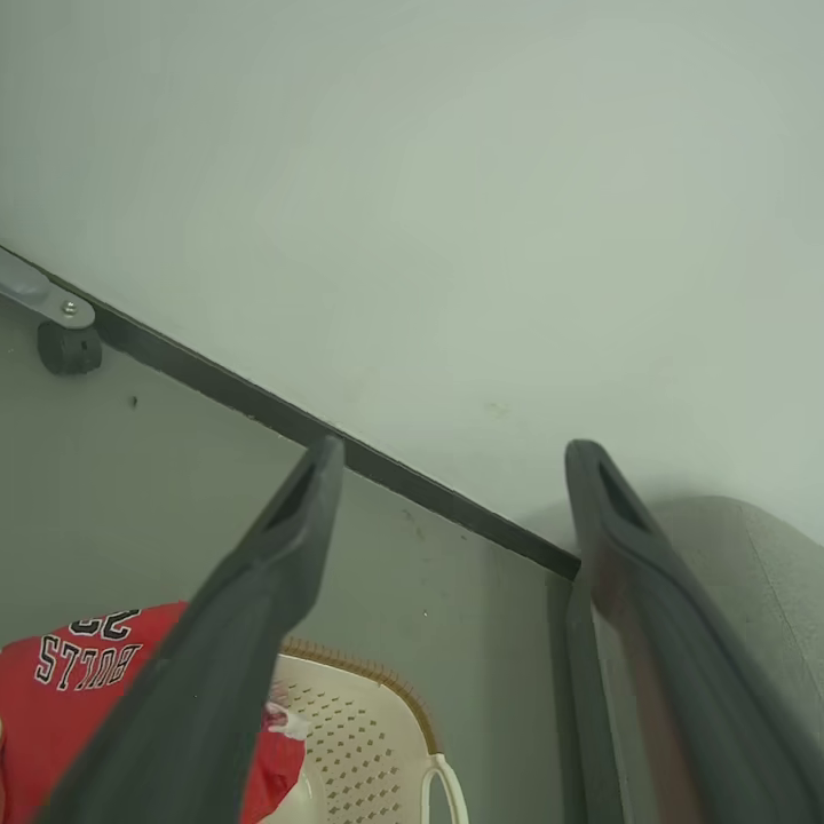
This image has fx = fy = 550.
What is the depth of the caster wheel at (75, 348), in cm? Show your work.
Physical span ≈ 6.0 cm
Edge pixels: (38, 348), (101, 348)
Span in pixels = 101 - 38 = 63 px
Depth = focal length * physical span / span in pixels = 550 * 6.0 / 63 = 52.4 cm
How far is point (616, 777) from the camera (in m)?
0.581
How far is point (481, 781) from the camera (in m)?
0.602
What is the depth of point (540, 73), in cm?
44.7
